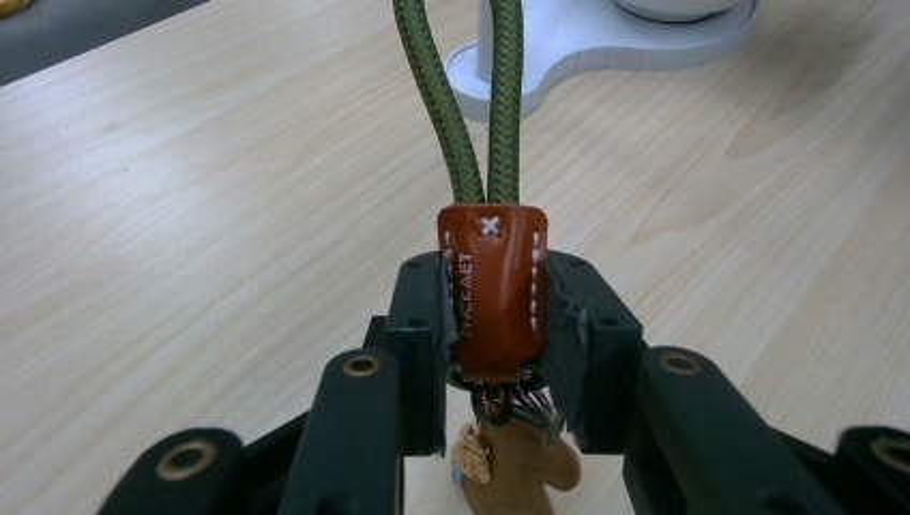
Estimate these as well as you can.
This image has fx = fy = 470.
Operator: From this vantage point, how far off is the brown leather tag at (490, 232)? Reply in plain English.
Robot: 86 millimeters from the camera.
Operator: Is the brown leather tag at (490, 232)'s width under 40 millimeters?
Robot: yes
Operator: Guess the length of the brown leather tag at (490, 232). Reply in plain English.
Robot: Estimated 33 millimeters.
